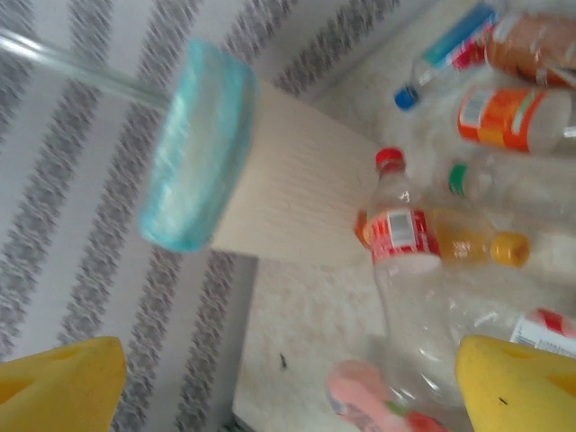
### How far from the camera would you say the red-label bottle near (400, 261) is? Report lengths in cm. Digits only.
30.9

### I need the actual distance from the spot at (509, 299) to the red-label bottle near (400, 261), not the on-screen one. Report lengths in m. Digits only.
0.118

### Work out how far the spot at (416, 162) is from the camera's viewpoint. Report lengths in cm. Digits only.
48.2

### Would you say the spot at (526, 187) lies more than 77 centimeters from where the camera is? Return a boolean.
false

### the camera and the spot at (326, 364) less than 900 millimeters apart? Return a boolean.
true

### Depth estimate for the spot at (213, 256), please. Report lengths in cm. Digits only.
88.5

